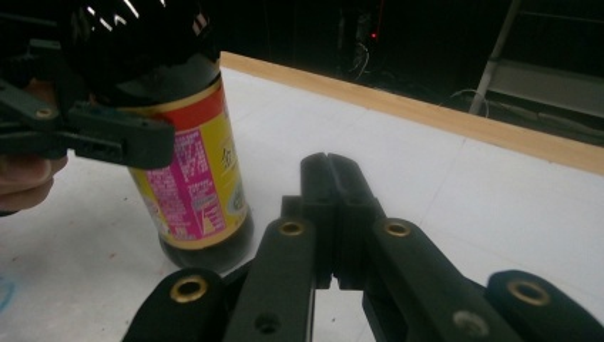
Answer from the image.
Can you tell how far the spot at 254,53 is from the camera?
The depth is 58 inches.
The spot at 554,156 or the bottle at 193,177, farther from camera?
My answer is the spot at 554,156.
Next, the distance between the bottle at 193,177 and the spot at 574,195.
That's roughly 13 inches.
